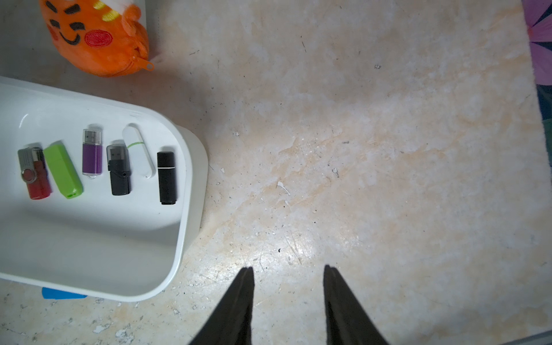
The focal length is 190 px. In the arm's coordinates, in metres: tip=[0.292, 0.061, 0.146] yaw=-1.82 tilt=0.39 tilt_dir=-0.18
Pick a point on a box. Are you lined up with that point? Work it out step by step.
Box: pixel (191, 167)
Going straight down, the gripper lands at: (283, 206)
Gap right in the image ≈ -0.078 m
Gap up in the image ≈ 0.047 m
Image right, in the arm's axes = (cos(yaw), sin(yaw)) = (cos(-1.82), sin(-1.82)) = (-0.247, -0.969)
Image up, in the arm's axes = (-sin(yaw), cos(yaw)) = (0.969, -0.247)
Move = gap right × image right + gap up × image up = -0.078 × (-0.247, -0.969) + 0.047 × (0.969, -0.247) = (0.065, 0.064) m
Goal = tip + move = (0.292, 0.061) + (0.065, 0.064) = (0.357, 0.125) m
Distance to move = √(0.065² + 0.064²) = 0.091 m
Lined up (within 0.02 m)? 0.091 ≥ 0.02, so no
